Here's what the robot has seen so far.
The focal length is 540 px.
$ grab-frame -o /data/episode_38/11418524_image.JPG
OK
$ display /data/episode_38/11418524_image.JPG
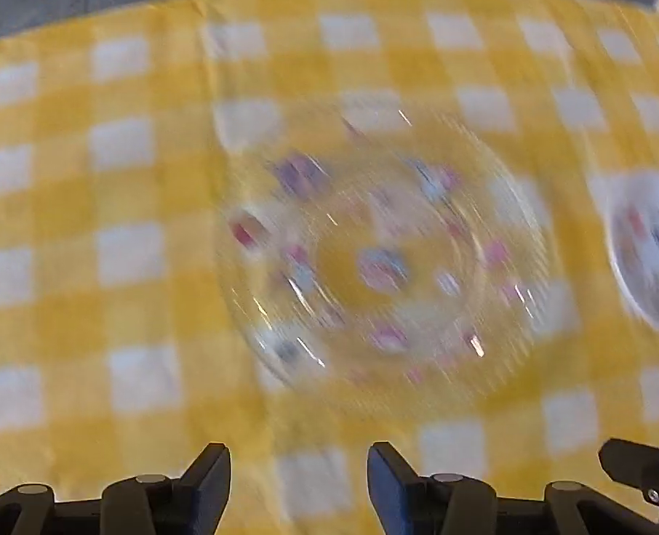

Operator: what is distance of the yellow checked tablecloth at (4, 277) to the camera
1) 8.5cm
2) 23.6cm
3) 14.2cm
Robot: 2
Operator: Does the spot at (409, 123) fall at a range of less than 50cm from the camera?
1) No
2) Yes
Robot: 2
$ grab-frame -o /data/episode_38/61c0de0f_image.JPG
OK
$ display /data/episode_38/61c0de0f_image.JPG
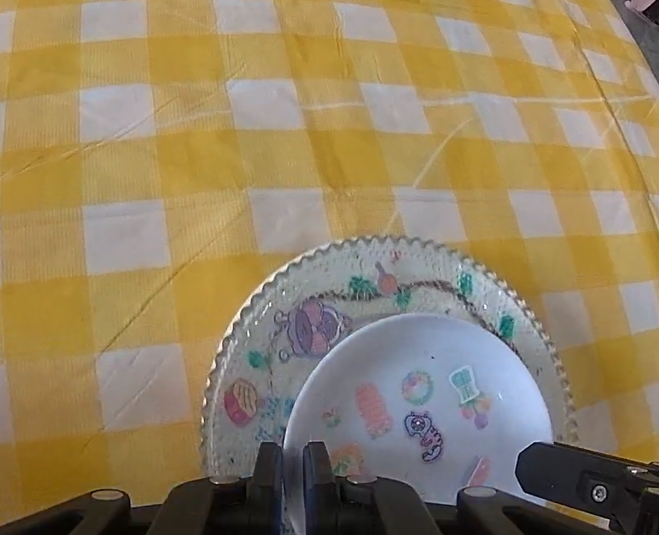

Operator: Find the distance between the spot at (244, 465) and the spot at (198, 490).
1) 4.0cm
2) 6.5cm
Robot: 2
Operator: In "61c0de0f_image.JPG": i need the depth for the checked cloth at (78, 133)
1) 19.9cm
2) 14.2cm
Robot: 1
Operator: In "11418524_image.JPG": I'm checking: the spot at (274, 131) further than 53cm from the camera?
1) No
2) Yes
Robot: 1
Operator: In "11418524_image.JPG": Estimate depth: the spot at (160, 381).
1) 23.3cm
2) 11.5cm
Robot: 1
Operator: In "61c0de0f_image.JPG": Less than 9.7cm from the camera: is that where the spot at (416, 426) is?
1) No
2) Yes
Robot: 1
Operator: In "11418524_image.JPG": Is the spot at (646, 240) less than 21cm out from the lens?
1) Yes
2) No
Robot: 2
